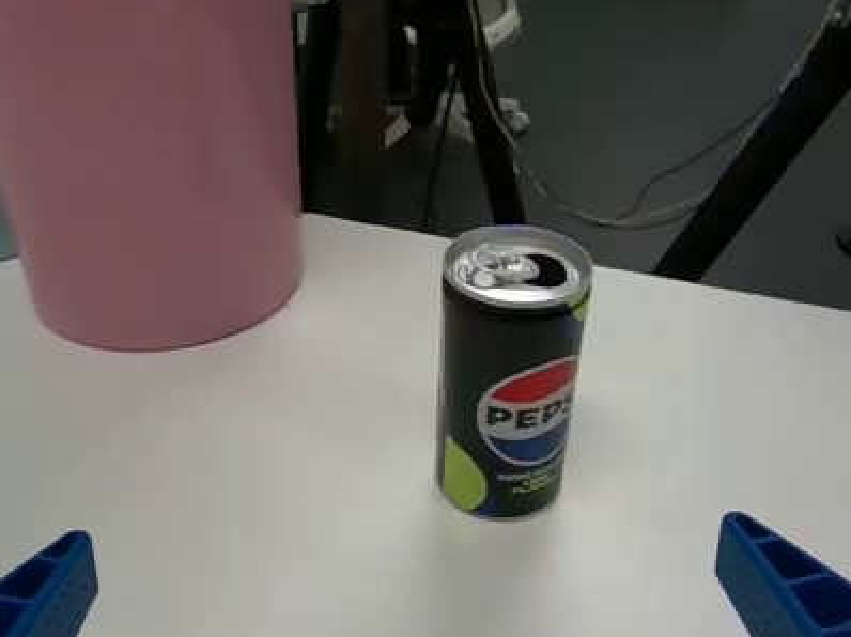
The can width, in cm? Format: JSON
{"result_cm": 4.9}
i need the depth for the can
(in cm) Format: JSON
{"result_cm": 28.7}
how long is the can
(in cm) Format: JSON
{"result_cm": 11.4}
